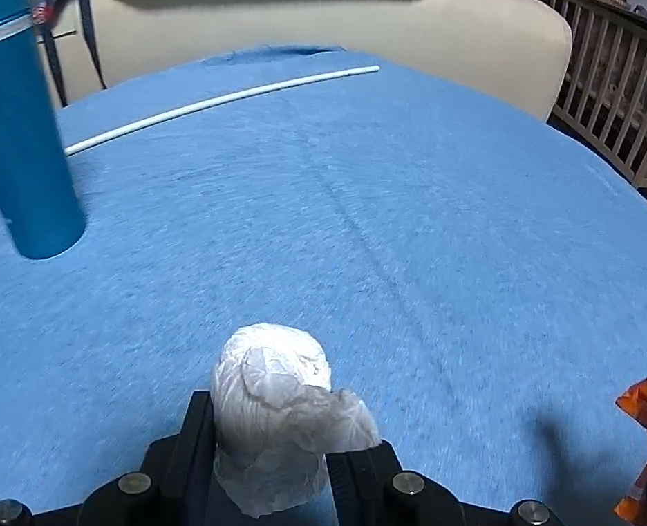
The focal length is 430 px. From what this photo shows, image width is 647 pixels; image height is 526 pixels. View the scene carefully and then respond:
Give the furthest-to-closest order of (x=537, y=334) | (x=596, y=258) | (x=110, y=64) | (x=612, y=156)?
(x=612, y=156)
(x=110, y=64)
(x=596, y=258)
(x=537, y=334)

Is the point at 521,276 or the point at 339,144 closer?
the point at 521,276

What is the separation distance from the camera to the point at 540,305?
0.931 feet

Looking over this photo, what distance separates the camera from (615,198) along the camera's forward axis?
43.3cm

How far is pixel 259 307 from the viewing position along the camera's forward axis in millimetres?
255

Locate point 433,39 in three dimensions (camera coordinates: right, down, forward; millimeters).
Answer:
(199, -385, 646)

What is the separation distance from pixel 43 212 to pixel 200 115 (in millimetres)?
239

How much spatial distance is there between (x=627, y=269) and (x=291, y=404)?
0.388 metres

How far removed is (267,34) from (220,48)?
77 millimetres

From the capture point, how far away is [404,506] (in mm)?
72

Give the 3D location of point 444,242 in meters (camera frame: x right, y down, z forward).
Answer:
(0.094, -0.017, 0.320)

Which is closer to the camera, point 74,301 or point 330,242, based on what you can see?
point 74,301

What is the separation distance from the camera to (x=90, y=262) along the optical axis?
0.266 meters

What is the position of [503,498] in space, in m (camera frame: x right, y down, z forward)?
(0.098, 0.118, 0.181)

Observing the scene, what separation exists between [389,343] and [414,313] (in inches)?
1.23

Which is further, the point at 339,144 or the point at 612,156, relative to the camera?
the point at 612,156

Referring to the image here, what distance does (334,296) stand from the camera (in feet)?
0.875

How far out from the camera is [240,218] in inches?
12.33

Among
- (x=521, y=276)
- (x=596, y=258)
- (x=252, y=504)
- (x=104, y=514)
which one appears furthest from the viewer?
(x=596, y=258)

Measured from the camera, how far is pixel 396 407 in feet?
0.707

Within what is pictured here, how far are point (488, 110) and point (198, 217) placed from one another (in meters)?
0.454

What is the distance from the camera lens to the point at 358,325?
25.3 centimetres

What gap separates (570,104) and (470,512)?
7.632 feet
